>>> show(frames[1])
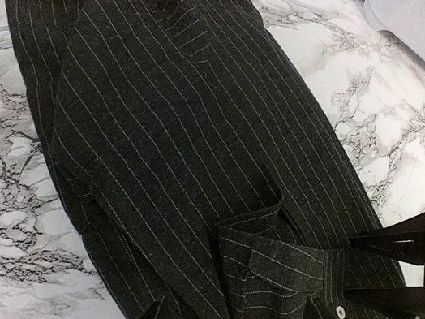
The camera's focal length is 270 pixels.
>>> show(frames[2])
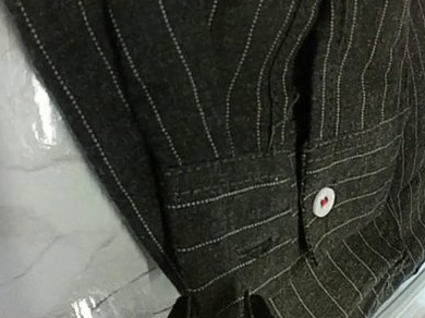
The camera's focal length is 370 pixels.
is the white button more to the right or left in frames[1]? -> right
